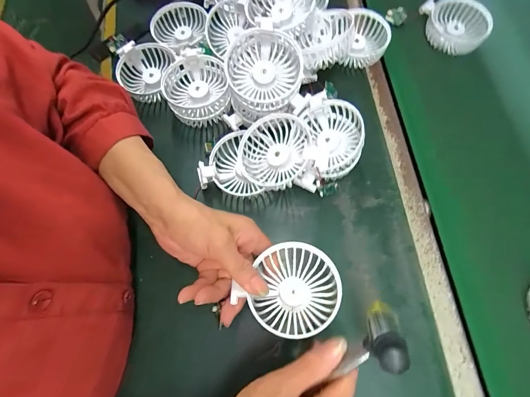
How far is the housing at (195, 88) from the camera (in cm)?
41.6
